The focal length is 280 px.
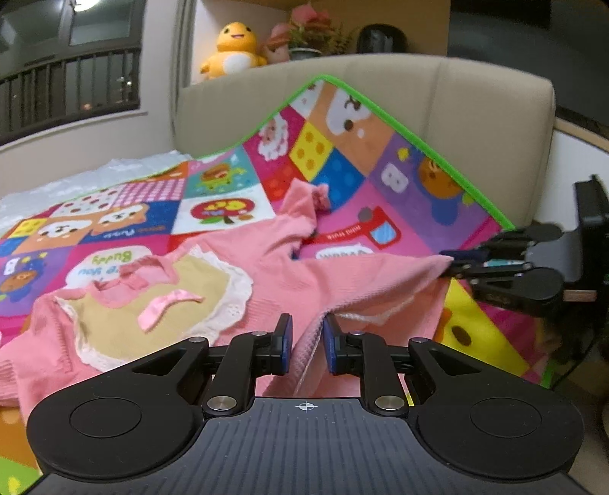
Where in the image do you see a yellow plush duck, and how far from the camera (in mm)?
[234, 48], 1050 mm

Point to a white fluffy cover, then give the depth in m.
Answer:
(76,183), 0.769 m

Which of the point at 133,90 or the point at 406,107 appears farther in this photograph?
the point at 133,90

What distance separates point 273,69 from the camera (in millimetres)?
610

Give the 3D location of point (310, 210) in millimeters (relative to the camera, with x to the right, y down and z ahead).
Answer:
(8, -66, 460)

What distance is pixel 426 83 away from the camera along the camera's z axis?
1.154 feet

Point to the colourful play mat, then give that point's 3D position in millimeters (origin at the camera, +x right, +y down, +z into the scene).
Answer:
[213, 183], at (-231, -172, 680)

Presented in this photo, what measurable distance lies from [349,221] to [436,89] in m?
0.266

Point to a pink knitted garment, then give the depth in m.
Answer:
[312,274], 0.321 m

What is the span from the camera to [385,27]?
772 mm

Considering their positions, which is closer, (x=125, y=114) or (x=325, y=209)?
(x=325, y=209)

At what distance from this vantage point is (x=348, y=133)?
1.562 feet

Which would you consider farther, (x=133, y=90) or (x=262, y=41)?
(x=133, y=90)

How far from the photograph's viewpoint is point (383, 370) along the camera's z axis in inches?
2.97

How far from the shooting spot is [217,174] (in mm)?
717

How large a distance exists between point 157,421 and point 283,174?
0.600m

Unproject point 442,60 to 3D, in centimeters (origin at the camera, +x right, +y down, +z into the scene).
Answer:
(21.4, -29.7, 33.0)

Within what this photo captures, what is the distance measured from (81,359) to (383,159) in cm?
47.9

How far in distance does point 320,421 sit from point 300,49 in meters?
0.920

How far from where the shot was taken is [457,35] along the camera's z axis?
22.16 inches

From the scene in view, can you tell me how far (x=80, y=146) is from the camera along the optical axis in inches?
57.64
